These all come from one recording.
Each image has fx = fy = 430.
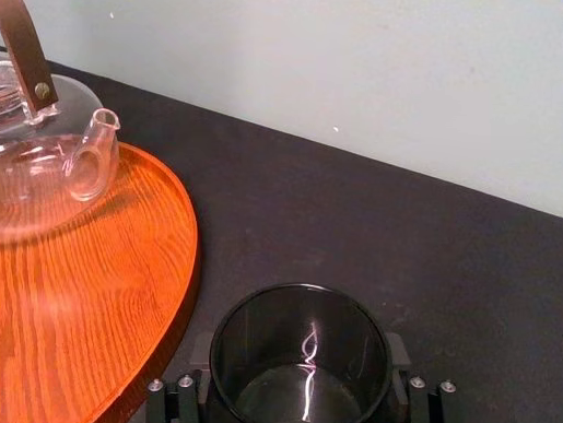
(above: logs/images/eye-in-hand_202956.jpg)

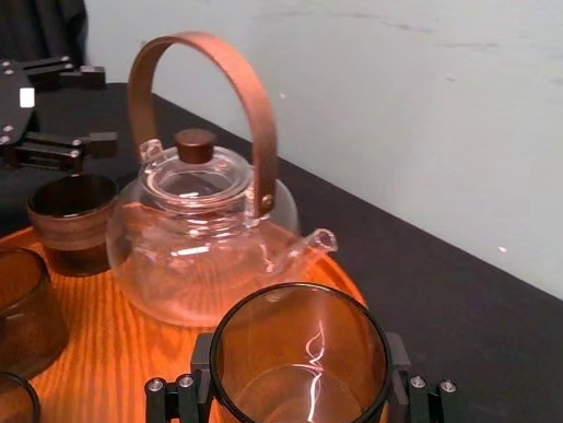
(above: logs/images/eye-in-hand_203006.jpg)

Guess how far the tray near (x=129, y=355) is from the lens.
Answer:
0.288 meters
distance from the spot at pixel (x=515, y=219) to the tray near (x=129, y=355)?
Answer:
0.336 meters
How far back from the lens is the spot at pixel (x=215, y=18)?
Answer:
0.589 meters
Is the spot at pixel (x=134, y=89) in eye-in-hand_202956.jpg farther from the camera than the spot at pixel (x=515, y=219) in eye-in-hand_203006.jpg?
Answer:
Yes
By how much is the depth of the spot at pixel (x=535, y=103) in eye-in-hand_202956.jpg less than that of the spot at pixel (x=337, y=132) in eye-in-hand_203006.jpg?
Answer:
0.193 meters
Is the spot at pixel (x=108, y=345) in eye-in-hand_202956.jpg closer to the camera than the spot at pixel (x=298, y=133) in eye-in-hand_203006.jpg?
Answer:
Yes
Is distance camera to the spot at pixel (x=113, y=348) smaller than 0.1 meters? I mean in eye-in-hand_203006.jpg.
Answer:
No
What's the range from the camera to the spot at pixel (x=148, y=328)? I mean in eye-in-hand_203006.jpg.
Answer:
0.309 meters
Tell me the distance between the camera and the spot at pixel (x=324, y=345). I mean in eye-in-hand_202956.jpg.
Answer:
0.194 meters
